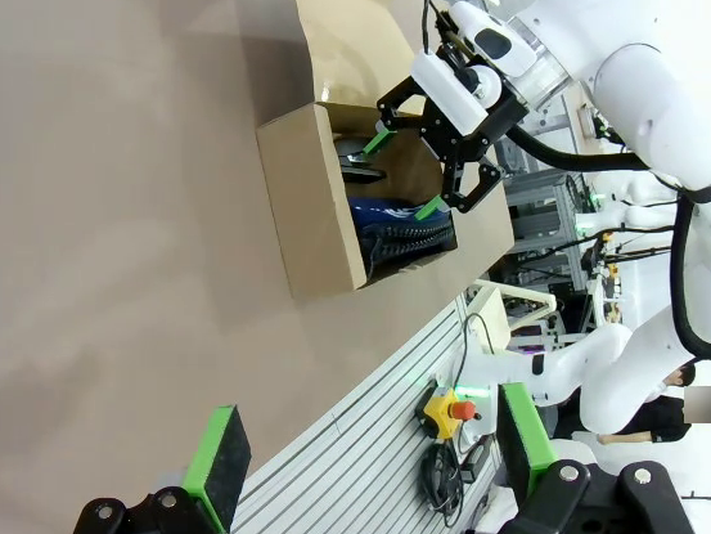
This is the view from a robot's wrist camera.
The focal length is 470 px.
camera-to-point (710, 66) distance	2692 millimetres
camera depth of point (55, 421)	280 millimetres
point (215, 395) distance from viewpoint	397 millimetres
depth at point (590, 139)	2303 millimetres
